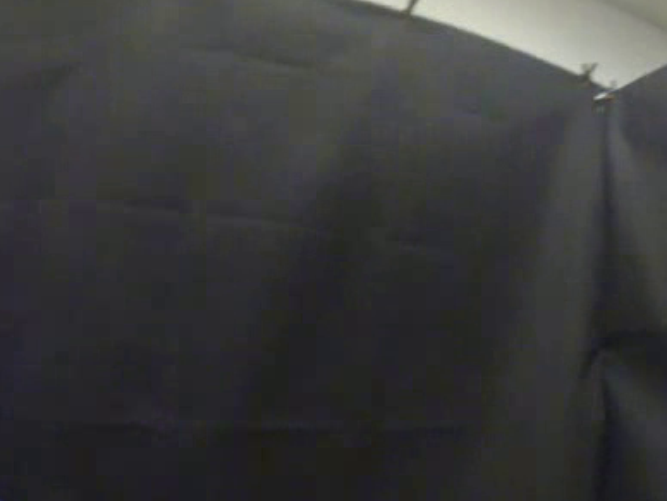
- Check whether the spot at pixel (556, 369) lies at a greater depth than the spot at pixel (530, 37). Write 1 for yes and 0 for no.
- 0
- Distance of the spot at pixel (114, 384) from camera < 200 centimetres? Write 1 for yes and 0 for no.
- 1
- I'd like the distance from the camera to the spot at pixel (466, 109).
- 117.9 centimetres.
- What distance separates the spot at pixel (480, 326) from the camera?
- 97.4 centimetres.
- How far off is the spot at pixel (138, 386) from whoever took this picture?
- 80.4 centimetres.
